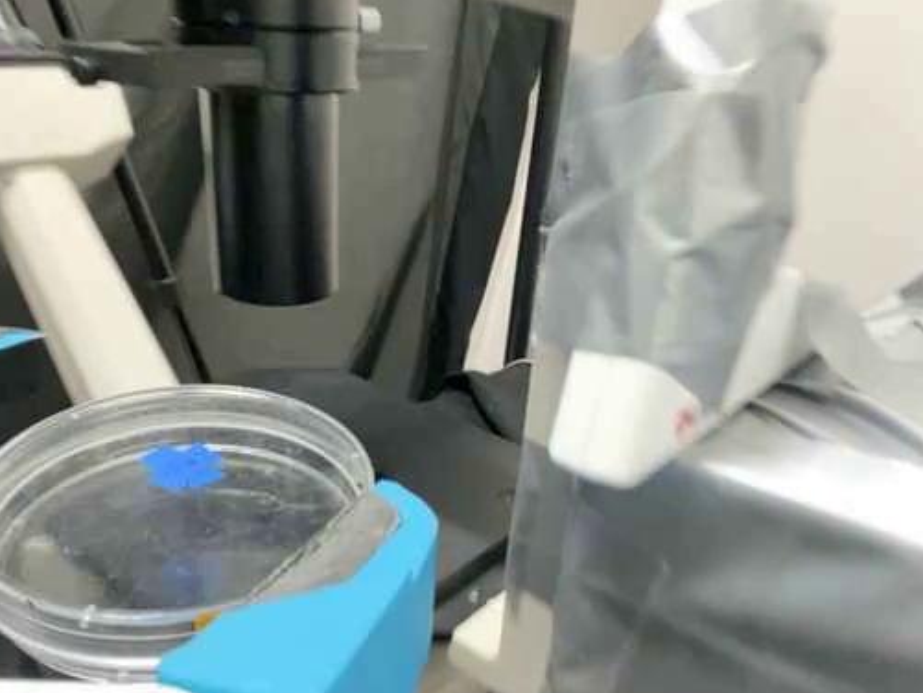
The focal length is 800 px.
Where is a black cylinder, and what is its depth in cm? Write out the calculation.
Pixel: (273, 137)
Edges: (275, 94), (275, 305)
Size in pixels = 305 − 94 = 211 px
True size ≈ 7.0 cm
Depth = focal length × true size ÷ size in pixels = 800 × 7.0 ÷ 211 = 26.5 cm
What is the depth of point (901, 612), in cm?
16.2
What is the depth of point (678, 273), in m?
0.156
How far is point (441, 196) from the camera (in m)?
1.115
